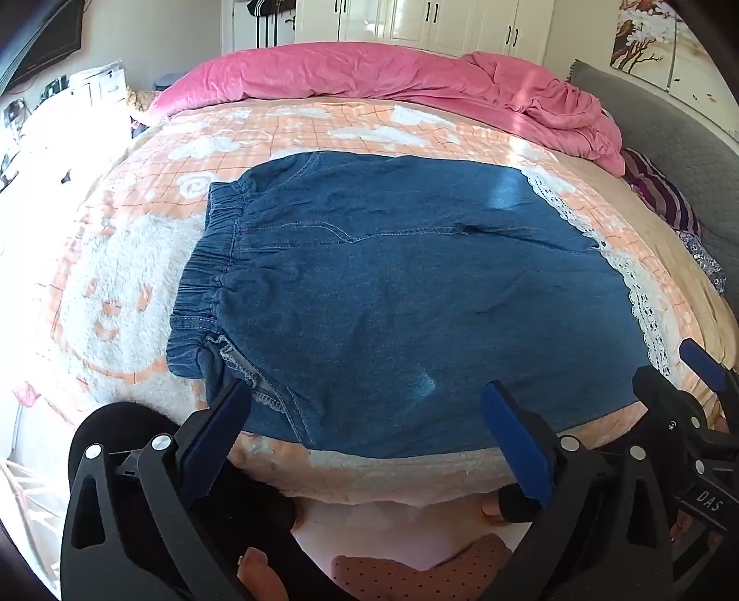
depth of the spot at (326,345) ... 0.171 meters.
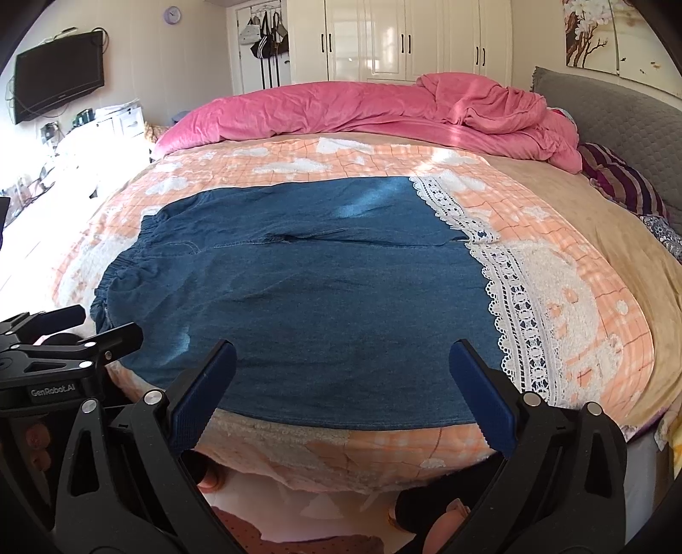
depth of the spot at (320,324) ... 0.208 meters.
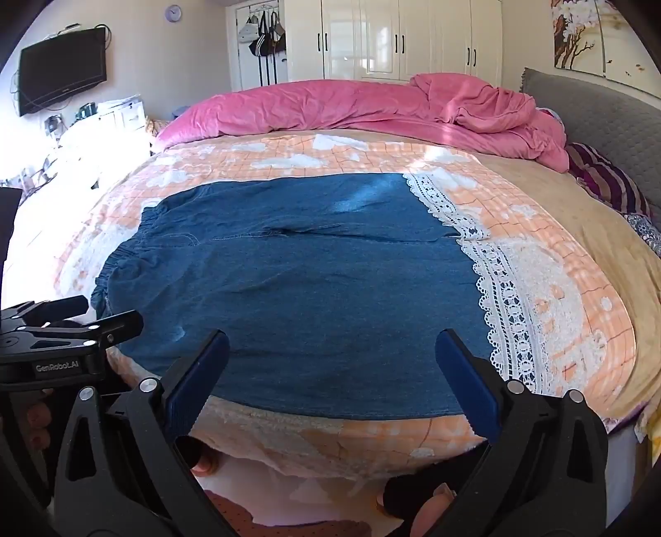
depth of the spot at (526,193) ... 0.436 meters.
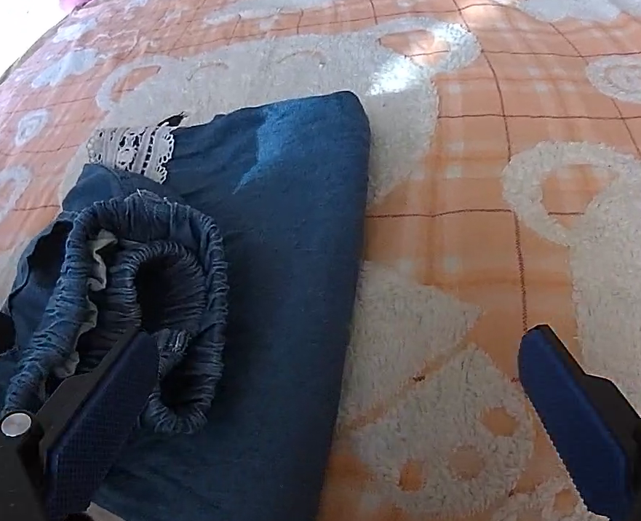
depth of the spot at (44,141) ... 0.385 meters.
